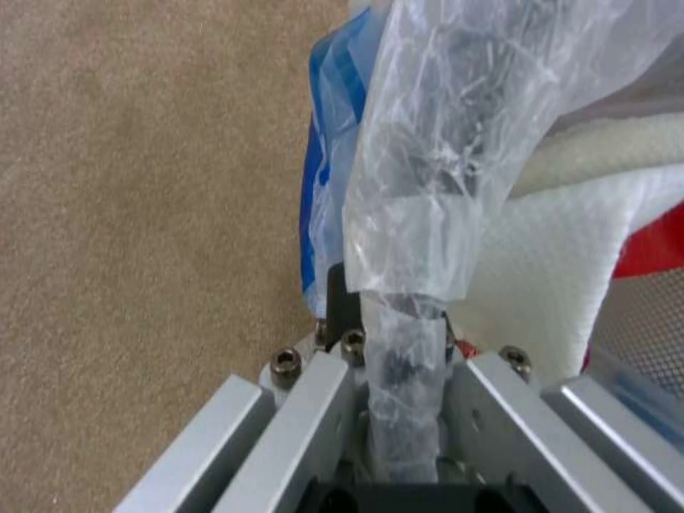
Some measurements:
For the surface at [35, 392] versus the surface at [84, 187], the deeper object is the surface at [84, 187].
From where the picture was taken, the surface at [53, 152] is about thirty-six centimetres away.
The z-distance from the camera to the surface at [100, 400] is thirty-three centimetres.
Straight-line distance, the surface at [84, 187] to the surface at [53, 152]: four centimetres.
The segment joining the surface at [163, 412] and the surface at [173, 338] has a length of six centimetres.
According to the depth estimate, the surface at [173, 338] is thirty-six centimetres from the camera.
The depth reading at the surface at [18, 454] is thirty centimetres.
